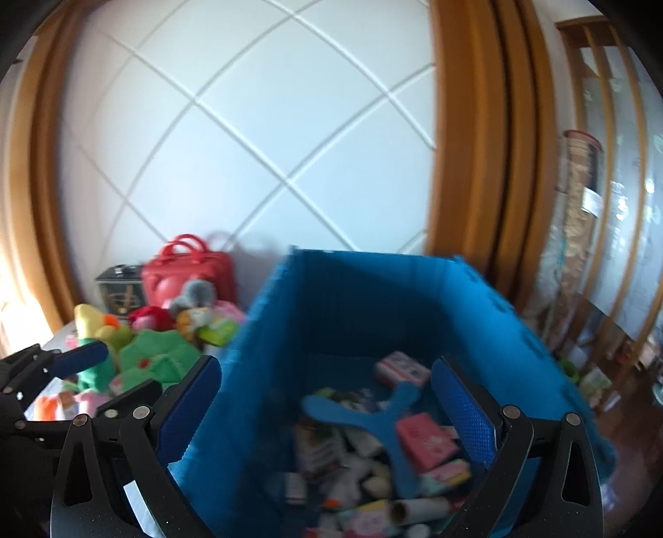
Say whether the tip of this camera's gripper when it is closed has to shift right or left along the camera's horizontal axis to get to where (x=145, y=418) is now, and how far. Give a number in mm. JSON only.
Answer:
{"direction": "left", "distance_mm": 60}

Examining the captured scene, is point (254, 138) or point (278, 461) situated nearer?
point (278, 461)

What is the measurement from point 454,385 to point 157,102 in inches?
39.95

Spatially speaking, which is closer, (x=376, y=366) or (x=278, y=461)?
(x=278, y=461)

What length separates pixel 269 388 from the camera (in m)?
0.340

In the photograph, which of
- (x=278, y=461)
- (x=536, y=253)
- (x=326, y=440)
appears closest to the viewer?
(x=278, y=461)

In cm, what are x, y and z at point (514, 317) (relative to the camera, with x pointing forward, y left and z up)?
(32.4, -29.7, -5.4)

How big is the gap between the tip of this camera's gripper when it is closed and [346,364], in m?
0.565

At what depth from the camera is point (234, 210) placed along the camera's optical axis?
75.3cm

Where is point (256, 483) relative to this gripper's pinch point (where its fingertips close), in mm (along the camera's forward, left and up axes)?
(116, 91, -222)

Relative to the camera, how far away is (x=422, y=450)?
361 mm

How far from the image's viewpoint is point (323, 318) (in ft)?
2.144

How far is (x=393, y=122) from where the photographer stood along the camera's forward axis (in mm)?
663

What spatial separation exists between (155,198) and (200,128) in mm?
283

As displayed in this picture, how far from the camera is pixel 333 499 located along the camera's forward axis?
30.4 cm

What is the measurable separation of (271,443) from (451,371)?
0.333 m

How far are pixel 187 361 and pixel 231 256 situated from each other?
1.347 ft

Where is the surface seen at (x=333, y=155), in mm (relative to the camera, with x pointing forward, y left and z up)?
(703, -21, 383)

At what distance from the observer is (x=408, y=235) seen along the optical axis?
2.713 feet

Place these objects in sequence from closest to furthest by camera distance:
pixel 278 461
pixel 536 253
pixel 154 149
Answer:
pixel 278 461
pixel 154 149
pixel 536 253

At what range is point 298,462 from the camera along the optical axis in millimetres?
372

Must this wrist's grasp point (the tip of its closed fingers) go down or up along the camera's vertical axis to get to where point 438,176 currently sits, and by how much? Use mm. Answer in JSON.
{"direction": "up", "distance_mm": 347}

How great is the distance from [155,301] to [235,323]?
13.57 inches

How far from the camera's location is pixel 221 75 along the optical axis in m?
0.550

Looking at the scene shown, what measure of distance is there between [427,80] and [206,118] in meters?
0.720

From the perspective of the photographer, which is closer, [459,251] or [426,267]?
[426,267]

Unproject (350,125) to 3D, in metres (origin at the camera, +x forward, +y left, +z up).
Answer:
(0.663, -0.072, 0.475)
